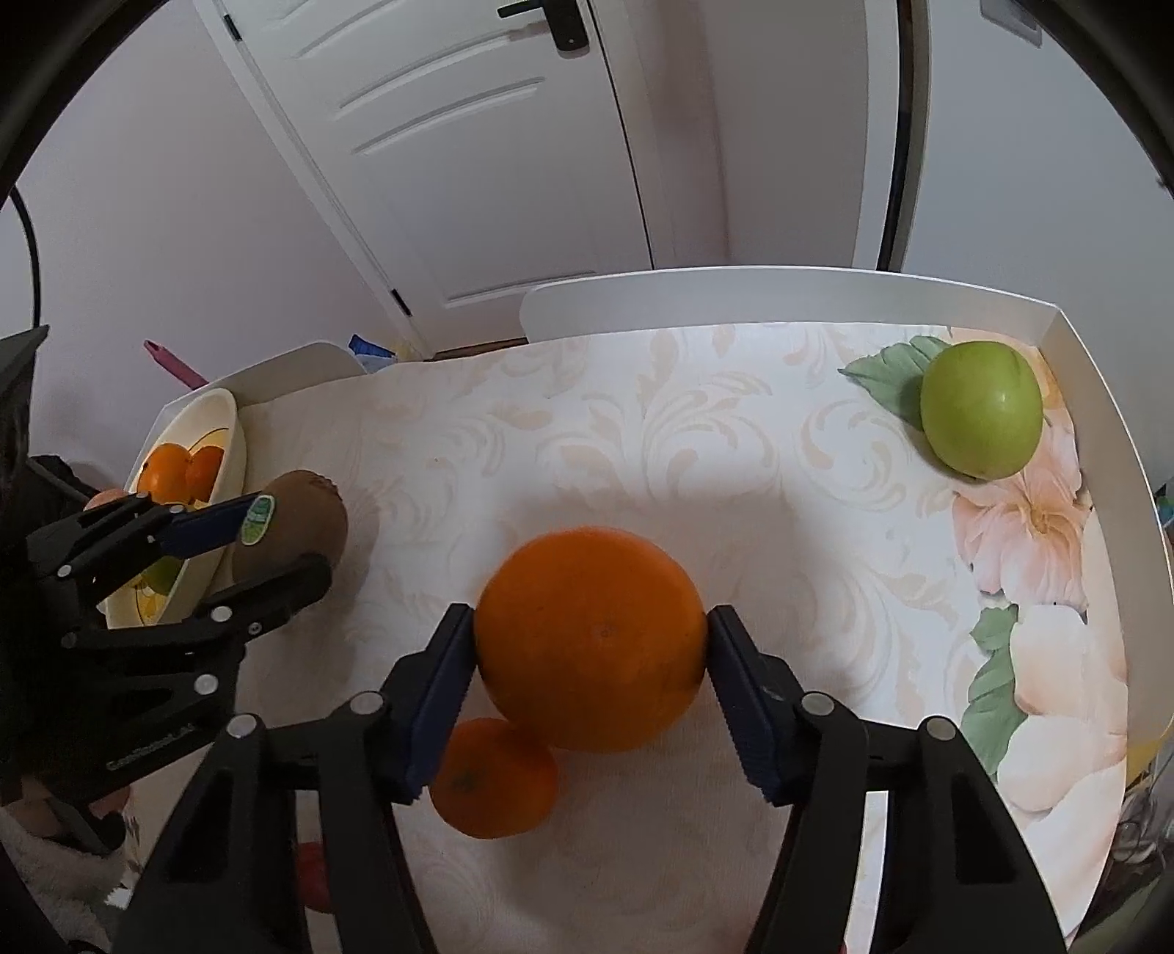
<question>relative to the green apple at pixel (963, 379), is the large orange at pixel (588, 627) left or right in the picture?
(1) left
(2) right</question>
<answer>1</answer>
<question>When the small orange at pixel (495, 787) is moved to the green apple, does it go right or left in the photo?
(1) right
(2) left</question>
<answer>1</answer>
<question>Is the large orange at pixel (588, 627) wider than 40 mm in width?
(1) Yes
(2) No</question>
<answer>1</answer>
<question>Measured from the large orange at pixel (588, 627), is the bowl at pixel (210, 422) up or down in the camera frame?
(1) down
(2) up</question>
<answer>2</answer>
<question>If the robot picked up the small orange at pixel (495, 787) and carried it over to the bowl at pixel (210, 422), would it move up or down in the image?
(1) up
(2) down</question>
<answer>1</answer>
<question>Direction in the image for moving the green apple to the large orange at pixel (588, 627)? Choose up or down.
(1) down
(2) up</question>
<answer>1</answer>
